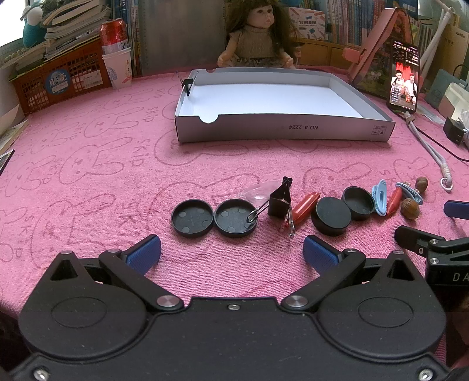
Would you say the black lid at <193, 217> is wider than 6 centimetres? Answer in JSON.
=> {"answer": false}
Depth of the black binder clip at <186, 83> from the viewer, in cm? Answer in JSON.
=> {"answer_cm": 31.9}
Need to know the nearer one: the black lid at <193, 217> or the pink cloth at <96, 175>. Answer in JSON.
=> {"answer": "black lid"}
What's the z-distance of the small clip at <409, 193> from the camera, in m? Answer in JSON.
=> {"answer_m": 0.176}
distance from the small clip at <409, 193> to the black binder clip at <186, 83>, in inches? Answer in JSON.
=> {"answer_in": 13.5}
